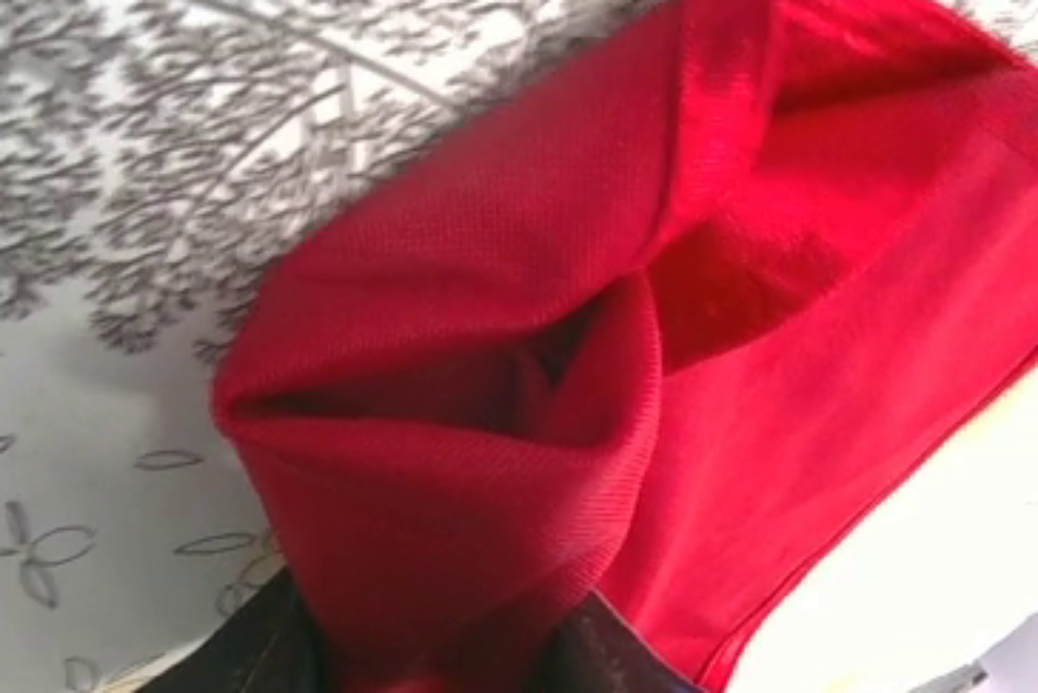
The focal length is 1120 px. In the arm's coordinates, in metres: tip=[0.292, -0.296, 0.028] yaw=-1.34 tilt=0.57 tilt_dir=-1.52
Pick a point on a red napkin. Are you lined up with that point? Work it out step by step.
Red napkin: pixel (625, 349)
Spot straight below the gripper: (432, 593)
Offset right in the picture ≈ 0.020 m
Offset up in the picture ≈ 0.045 m
Picture right, in the arm's axes = (cos(yaw), sin(yaw)) = (cos(-1.34), sin(-1.34)) = (0.229, -0.973)
Picture up, in the arm's axes = (-sin(yaw), cos(yaw)) = (0.973, 0.229)
Move = offset right × picture right + offset up × picture up = 0.020 × (0.229, -0.973) + 0.045 × (0.973, 0.229) = (0.048, -0.009) m
New position = tip + move = (0.292, -0.296) + (0.048, -0.009) = (0.340, -0.305) m
Length of the move = √(0.048² + (-0.009)²) = 0.049 m
Lined up (within 0.02 m)? 0.049 ≥ 0.02, so no
